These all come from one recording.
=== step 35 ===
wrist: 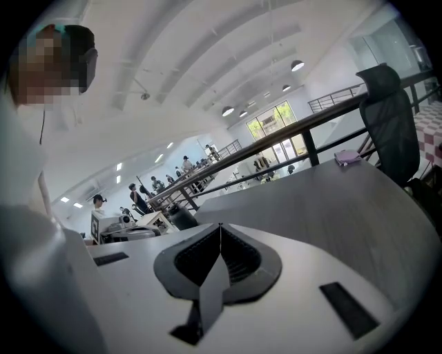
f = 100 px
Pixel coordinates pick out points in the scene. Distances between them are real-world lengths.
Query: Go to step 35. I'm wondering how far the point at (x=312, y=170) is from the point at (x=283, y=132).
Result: The direct distance between the point at (x=283, y=132) and the point at (x=312, y=170) works out to 11.7 in.
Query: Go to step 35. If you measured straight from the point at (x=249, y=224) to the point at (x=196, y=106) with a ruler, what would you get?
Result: Between the point at (x=249, y=224) and the point at (x=196, y=106), the distance is 216.4 in.
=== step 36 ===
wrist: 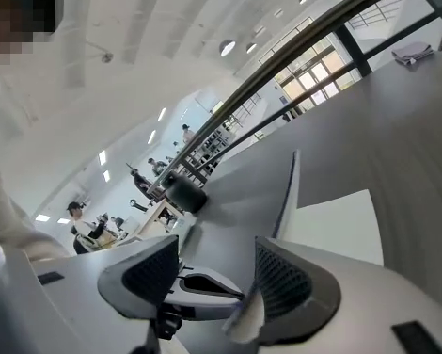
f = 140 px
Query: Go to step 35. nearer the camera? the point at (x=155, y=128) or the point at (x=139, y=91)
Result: Comparing the point at (x=155, y=128) with the point at (x=139, y=91), the nearer to the camera is the point at (x=139, y=91).
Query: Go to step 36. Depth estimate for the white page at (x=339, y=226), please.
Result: Seen from the camera, the white page at (x=339, y=226) lies at a depth of 7.2 in.
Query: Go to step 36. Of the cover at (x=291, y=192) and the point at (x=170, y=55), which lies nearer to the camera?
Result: Of the cover at (x=291, y=192) and the point at (x=170, y=55), the camera is closer to the cover at (x=291, y=192).
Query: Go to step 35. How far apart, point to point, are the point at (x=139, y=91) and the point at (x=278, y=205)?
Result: distance from the point at (x=139, y=91) to the point at (x=278, y=205) is roughly 151.3 in
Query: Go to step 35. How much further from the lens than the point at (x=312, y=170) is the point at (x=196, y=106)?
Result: The difference in camera distance, the point at (x=196, y=106) minus the point at (x=312, y=170), is 156.7 in.
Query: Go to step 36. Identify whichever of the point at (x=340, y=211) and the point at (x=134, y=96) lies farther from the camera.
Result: Between the point at (x=340, y=211) and the point at (x=134, y=96), the one lying at greater depth is the point at (x=134, y=96).
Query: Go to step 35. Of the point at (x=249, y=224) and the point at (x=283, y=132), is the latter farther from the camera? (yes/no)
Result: Yes
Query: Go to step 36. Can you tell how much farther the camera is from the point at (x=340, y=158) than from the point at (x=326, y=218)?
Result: Taking the point at (x=326, y=218) as the reference, the point at (x=340, y=158) is farther away by 2.0 in.
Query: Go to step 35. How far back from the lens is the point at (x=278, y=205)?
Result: By my estimate, the point at (x=278, y=205) is 18.0 in from the camera.
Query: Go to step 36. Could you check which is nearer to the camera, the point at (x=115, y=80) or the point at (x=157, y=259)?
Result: Of the two, the point at (x=115, y=80) and the point at (x=157, y=259), the one nearest the camera is the point at (x=157, y=259).
